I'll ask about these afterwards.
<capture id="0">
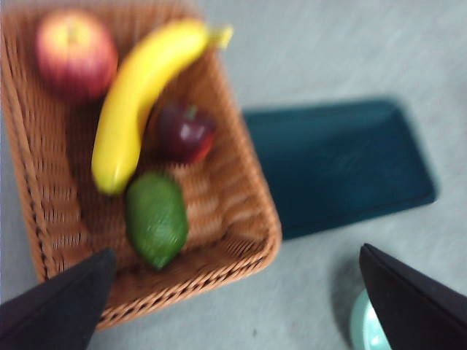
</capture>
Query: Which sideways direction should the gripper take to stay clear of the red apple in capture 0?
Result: Right.
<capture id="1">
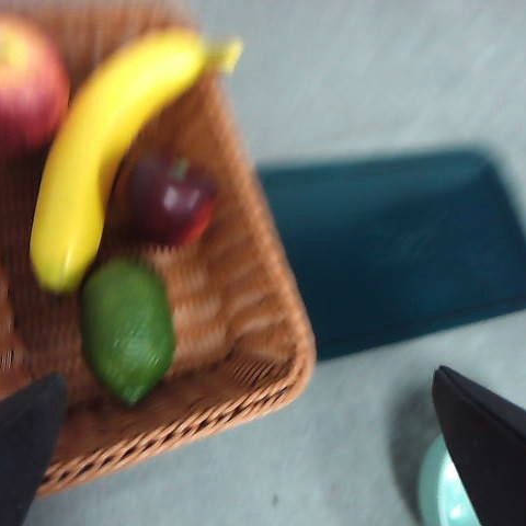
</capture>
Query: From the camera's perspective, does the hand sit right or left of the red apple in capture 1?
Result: Right.
